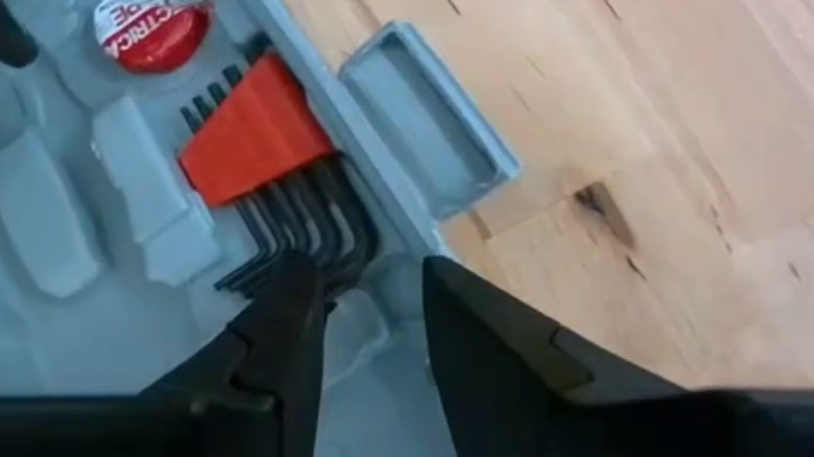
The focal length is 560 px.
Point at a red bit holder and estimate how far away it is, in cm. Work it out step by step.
Location: (261, 137)
Edges: (183, 170), (305, 100)
Apparent span = √((305 - 183)² + (170 - 100)²) = 141 px
Real span ≈ 3.7 cm
Depth = focal length · real span / apparent span = 560 · 3.7 / 141 = 14.7 cm
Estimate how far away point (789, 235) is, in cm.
12.0
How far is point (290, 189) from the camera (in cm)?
13.4
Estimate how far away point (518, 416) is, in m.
0.066
